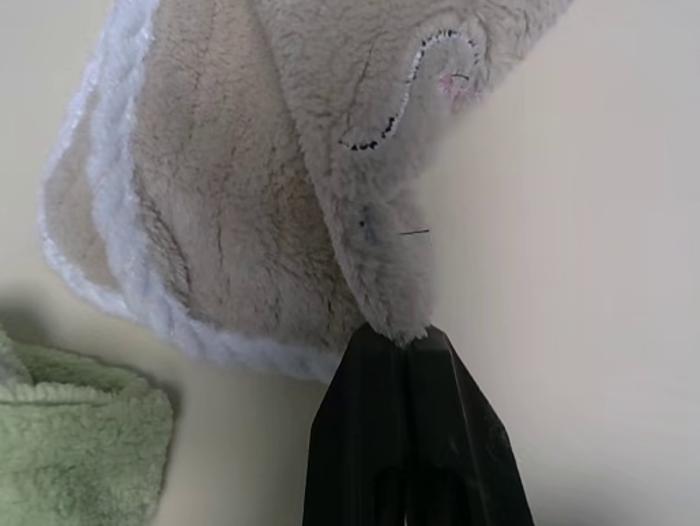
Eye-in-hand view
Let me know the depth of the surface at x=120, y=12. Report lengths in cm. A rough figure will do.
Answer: Somewhere near 14 cm.
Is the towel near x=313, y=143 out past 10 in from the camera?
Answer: no
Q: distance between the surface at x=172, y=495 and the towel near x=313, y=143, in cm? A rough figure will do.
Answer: About 11 cm, straight-line.
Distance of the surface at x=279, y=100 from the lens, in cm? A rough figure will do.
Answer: Depth: 13 cm.
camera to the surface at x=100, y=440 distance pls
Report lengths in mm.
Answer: 125 mm.
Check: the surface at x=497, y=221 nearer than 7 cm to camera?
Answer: no
